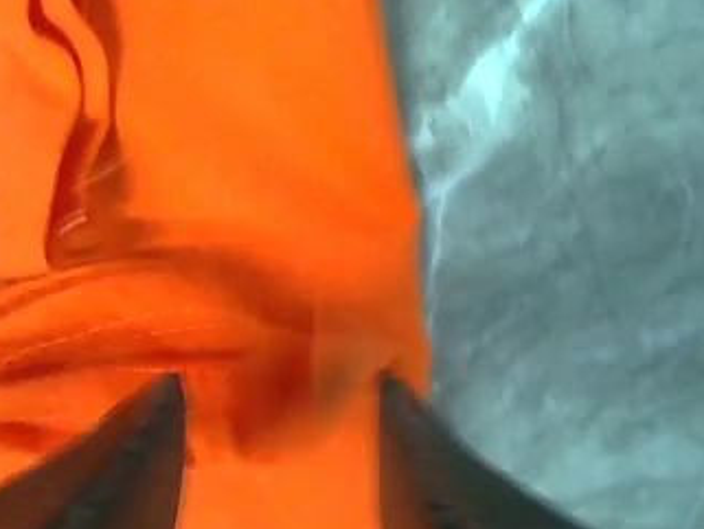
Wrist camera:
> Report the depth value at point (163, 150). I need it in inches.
6.8
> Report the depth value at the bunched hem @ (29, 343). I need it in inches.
7.0
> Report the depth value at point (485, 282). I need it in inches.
7.1
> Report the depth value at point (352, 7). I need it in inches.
6.5
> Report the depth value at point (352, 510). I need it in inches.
7.4
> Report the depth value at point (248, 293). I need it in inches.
6.9
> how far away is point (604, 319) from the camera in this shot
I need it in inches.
7.0
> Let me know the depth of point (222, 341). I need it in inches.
7.0
